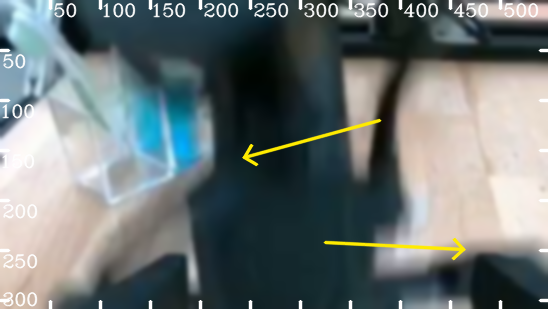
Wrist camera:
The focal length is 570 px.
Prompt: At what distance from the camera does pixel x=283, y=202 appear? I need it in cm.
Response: 15.7

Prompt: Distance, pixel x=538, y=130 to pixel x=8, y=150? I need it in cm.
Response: 45.8

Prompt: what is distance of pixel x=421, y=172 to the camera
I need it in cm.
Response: 43.8

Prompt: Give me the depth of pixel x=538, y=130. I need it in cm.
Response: 48.2

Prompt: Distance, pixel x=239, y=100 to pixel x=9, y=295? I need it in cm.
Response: 26.2

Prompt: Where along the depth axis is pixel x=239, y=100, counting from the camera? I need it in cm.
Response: 15.9

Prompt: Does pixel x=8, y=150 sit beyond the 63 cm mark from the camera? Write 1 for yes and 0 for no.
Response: 0

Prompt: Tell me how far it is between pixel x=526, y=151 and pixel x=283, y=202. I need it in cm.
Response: 36.3

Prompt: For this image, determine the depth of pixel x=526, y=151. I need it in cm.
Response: 45.7

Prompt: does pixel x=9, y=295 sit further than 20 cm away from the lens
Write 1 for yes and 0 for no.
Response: 1

